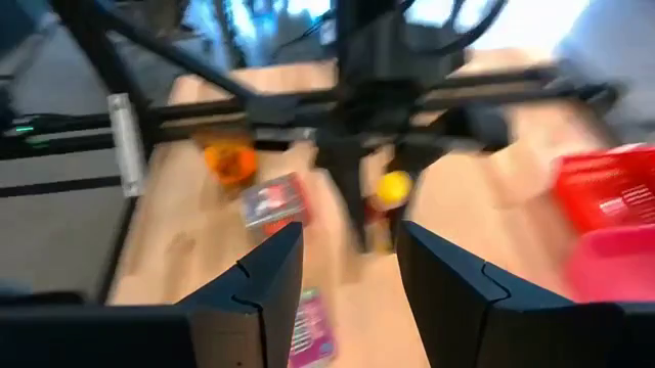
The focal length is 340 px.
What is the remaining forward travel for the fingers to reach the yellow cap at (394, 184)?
It's 8.1 cm.

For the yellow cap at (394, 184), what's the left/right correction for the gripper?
From here, 2.8 cm right.

